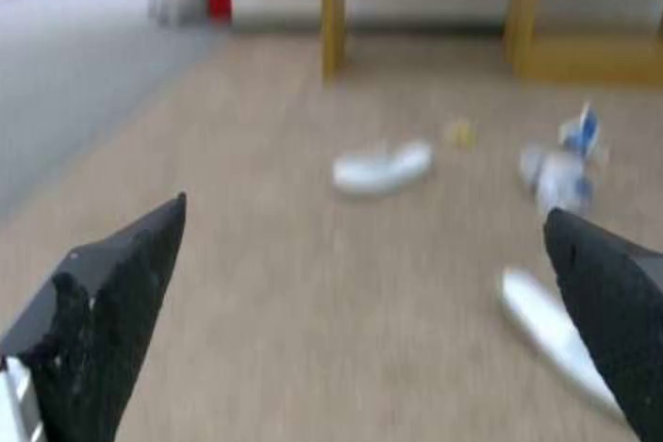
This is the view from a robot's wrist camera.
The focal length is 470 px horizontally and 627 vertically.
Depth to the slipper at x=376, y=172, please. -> 96.7 centimetres
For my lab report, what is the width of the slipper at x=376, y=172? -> 8.0 centimetres
